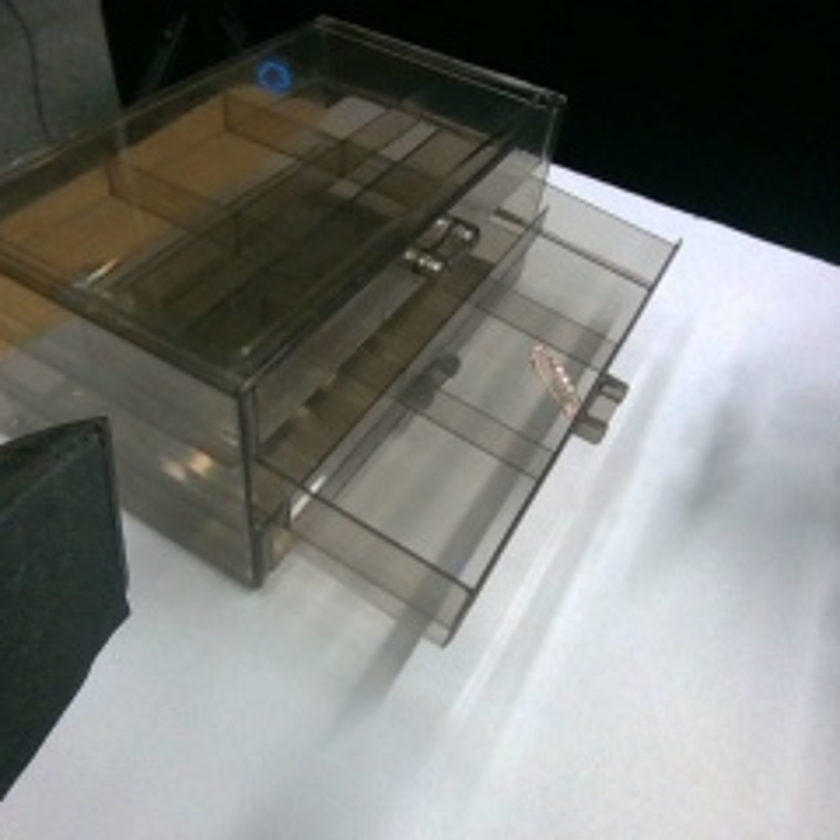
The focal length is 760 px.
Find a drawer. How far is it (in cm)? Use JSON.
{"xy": [376, 309], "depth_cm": 26.9}
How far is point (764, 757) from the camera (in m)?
0.263
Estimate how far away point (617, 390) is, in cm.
30.7
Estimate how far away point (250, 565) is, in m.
0.267
